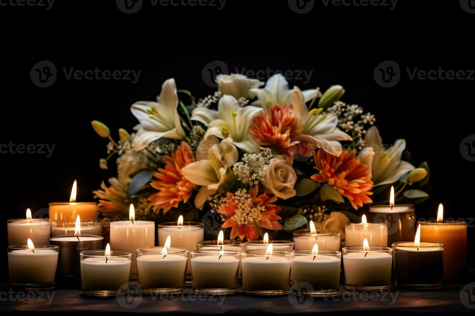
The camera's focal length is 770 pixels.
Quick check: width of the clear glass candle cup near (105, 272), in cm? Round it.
The clear glass candle cup near (105, 272): about 6 cm.
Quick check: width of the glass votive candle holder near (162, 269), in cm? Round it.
The glass votive candle holder near (162, 269): about 6 cm.
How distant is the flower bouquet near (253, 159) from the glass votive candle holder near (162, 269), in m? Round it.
Roughly 0.21 m in a straight line.
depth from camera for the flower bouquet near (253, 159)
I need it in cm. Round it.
Estimated at 103 cm.
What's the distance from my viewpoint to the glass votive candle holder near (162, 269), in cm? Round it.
That's 91 cm.
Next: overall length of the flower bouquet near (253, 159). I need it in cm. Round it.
Maybe 46 cm.
